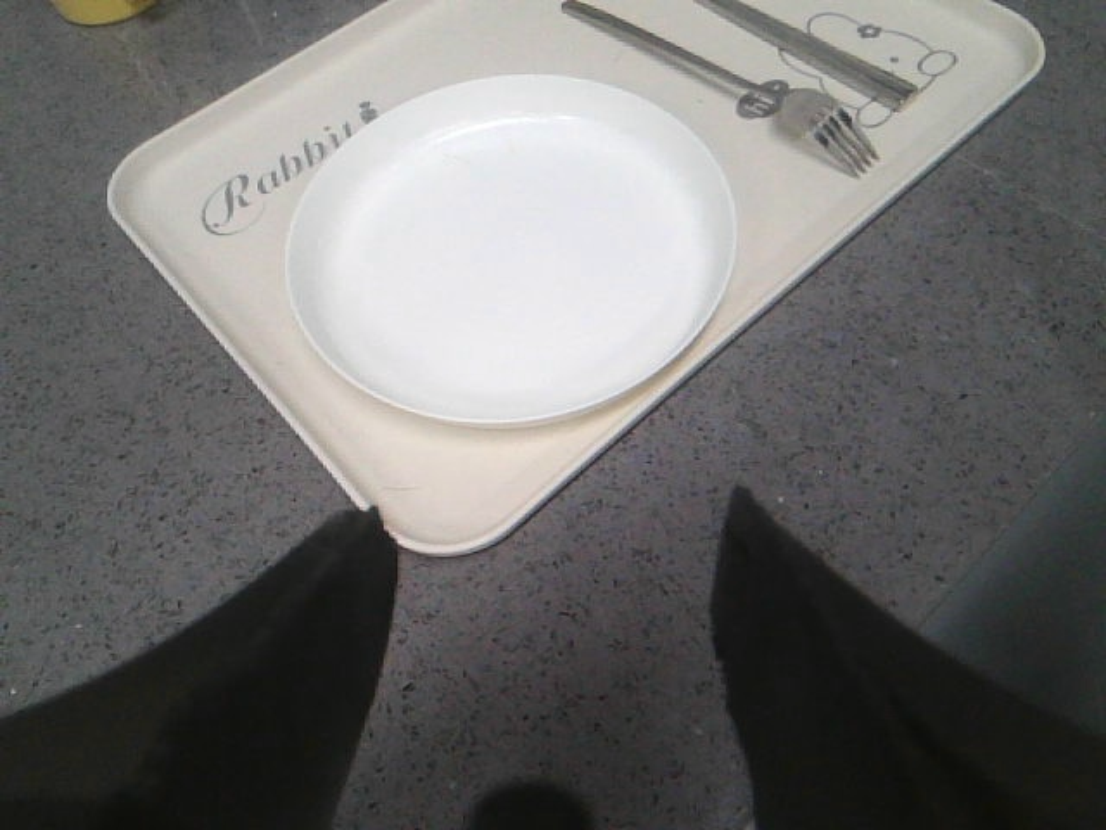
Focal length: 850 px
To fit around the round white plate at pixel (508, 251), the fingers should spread 7.2 inches.
